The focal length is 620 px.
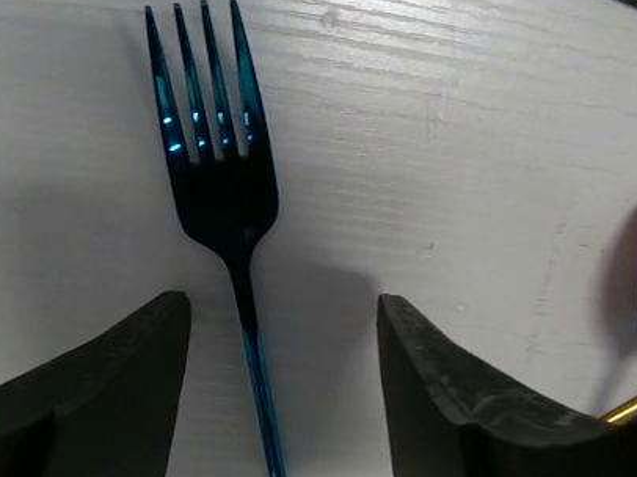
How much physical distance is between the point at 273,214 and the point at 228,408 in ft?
0.182

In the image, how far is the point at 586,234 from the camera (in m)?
0.164

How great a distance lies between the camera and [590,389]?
0.597 ft

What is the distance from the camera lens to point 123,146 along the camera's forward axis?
135 mm

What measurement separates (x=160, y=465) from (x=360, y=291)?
0.064 metres

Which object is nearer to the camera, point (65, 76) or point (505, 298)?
point (65, 76)

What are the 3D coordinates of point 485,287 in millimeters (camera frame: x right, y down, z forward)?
(44, 13, 164)

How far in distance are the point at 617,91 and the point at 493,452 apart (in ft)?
0.405

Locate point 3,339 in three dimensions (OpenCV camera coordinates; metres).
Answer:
(-0.076, 0.024, 0.145)

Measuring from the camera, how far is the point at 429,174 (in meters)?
0.150

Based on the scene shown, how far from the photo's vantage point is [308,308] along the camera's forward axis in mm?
157

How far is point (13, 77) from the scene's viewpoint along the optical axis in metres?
0.127

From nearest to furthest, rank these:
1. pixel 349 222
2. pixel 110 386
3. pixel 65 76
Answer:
pixel 110 386 → pixel 65 76 → pixel 349 222

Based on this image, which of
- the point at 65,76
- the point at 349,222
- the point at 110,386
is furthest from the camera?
the point at 349,222

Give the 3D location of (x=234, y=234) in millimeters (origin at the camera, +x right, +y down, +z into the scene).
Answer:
(-20, -1, 144)

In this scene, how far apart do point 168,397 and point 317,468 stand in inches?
2.58

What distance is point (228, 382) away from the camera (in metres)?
0.160

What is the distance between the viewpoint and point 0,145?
13.1 cm

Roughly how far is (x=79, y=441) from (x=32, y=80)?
8.3cm

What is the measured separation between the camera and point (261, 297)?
0.503ft

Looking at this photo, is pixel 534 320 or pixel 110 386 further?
pixel 534 320

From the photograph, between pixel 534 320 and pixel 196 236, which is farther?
pixel 534 320

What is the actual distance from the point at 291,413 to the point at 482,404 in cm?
9.3
